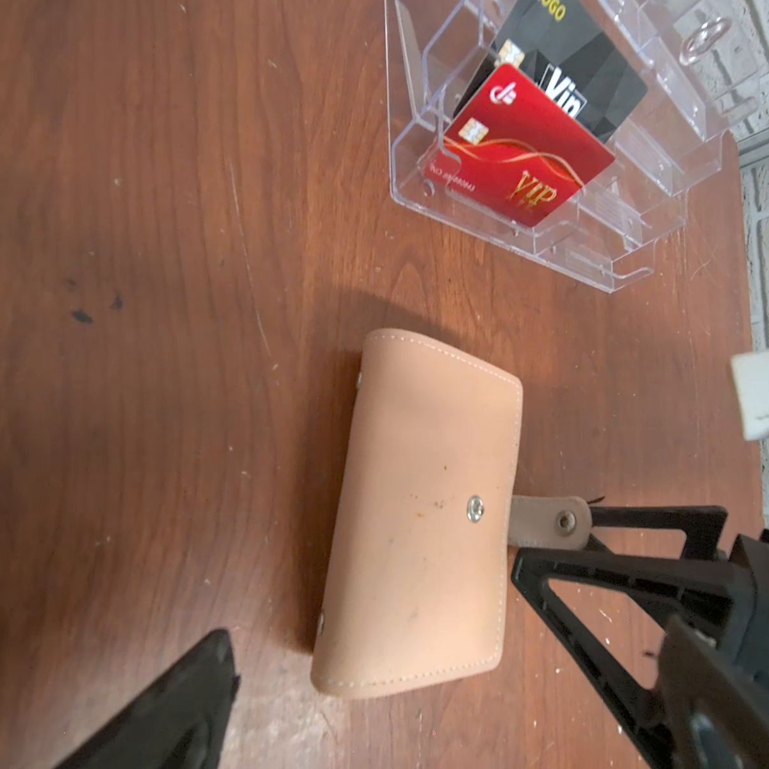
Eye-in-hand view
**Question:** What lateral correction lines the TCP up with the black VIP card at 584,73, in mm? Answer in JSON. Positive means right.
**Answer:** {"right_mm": 56}

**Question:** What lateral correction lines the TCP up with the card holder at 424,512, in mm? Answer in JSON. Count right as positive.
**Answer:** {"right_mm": -9}

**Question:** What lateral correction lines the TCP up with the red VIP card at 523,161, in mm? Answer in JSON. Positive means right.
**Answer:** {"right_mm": 34}

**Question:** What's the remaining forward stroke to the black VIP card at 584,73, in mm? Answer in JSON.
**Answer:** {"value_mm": 153}

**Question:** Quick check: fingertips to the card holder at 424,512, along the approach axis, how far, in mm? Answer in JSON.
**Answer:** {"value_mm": 58}

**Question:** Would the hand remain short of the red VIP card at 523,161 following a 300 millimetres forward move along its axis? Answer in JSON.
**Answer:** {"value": false}

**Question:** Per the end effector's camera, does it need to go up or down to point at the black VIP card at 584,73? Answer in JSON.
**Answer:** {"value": "up"}

